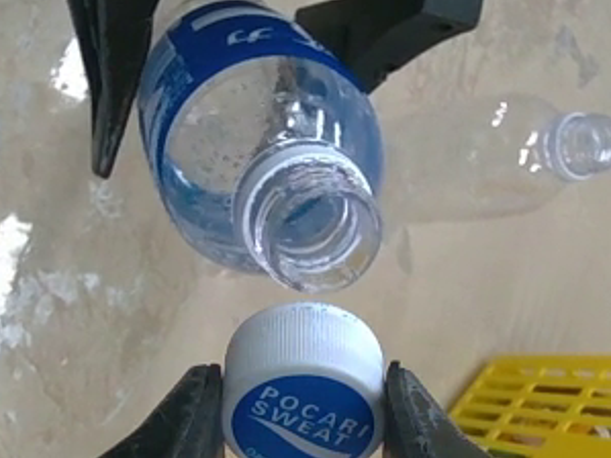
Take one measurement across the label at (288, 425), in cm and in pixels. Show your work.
Actual span ≈ 2.4 cm
Edge pixels: (231, 425), (374, 425)
Apparent span = 374 − 231 = 143 px
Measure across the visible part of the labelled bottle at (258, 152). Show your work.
Actual span ≈ 5.9 cm
Edge pixels: (180, 231), (344, 67)
Apparent span = √((344 − 180)² + (231 − 67)²) = 232 px
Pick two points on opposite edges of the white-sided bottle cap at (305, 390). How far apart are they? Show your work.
Actual span ≈ 2.7 cm
Edge pixels: (223, 390), (383, 390)
Apparent span = 383 − 223 = 160 px
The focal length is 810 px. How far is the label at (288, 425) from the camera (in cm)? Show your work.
Distance = focal length × actual span / apparent span = 810 × 2.4 / 143 = 13.6 cm
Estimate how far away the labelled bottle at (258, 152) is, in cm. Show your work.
Distance = focal length × actual span / apparent span = 810 × 5.9 / 232 = 20.6 cm
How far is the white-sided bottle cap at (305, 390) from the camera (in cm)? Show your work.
Distance = focal length × actual span / apparent span = 810 × 2.7 / 160 = 13.7 cm
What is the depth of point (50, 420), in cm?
44.5
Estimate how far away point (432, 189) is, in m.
0.428
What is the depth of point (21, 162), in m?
0.428
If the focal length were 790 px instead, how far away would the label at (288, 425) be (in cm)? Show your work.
Distance = focal length × actual span / apparent span = 790 × 2.4 / 143 = 13.3 cm
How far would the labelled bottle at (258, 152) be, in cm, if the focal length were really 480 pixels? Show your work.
Distance = focal length × actual span / apparent span = 480 × 5.9 / 232 = 12.2 cm
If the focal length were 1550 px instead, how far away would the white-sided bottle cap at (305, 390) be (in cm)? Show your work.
Distance = focal length × actual span / apparent span = 1550 × 2.7 / 160 = 26.2 cm
